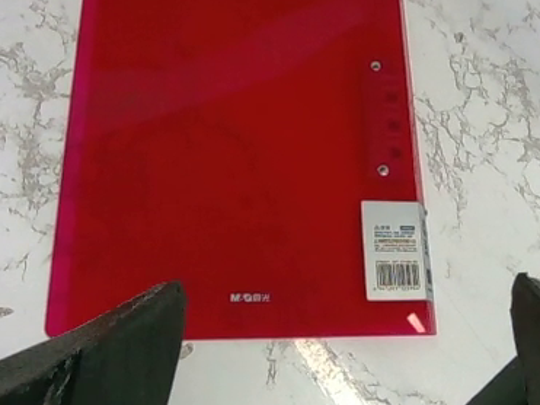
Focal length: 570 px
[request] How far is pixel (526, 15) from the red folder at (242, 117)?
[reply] 29.4 cm.
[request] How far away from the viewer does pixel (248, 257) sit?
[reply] 37.4 cm.
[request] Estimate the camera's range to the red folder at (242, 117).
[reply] 40.8 cm.
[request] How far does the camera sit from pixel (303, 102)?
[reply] 42.0 cm.
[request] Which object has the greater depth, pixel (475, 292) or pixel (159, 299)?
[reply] Pixel (475, 292).
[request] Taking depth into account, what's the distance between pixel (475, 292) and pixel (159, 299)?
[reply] 31.8 cm.
